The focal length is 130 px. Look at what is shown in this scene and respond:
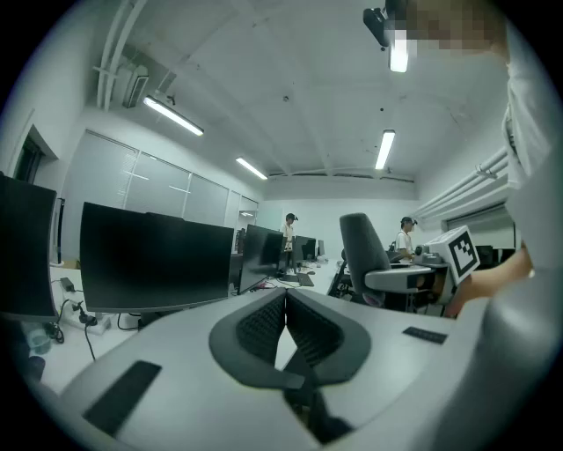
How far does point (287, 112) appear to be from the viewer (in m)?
2.24

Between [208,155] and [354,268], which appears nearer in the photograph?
[354,268]

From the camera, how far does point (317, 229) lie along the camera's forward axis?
13.555 ft

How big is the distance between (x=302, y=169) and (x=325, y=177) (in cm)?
85.7

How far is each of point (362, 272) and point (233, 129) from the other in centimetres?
382.1

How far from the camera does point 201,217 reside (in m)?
2.89

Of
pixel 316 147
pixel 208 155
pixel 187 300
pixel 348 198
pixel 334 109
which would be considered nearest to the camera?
pixel 187 300

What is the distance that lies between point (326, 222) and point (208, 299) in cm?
400.5

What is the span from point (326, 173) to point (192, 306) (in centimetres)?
479.8

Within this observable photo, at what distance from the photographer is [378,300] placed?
16.5 cm

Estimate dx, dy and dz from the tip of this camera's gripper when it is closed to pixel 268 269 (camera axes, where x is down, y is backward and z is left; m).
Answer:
(0.297, -0.863, 0.119)

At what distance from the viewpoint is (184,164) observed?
2.37 metres

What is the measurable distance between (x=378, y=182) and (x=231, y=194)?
4640 millimetres

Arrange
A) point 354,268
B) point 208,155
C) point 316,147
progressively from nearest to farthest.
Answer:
point 354,268 < point 208,155 < point 316,147

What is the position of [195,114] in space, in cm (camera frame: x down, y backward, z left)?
(-249.5, -220.0, 200.8)

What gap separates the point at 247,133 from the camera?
2.70 meters

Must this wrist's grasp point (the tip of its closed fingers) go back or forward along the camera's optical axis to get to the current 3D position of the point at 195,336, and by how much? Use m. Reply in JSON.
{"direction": "back", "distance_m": 0.058}

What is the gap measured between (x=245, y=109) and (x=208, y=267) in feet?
10.28

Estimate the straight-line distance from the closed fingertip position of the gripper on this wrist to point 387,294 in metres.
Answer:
0.19

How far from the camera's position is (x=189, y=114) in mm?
2096

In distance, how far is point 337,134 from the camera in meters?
2.56

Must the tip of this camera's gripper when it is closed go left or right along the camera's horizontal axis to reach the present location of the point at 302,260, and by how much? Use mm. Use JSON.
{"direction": "right", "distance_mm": 259}

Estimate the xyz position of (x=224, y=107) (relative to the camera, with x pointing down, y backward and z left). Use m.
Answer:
(-2.296, -1.984, 1.152)

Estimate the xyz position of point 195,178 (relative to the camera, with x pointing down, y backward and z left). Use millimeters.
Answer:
(-1052, -2666, 2030)

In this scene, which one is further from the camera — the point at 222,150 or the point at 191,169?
the point at 222,150

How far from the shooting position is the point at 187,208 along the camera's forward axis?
2.56 meters

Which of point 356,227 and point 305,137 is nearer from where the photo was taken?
point 356,227
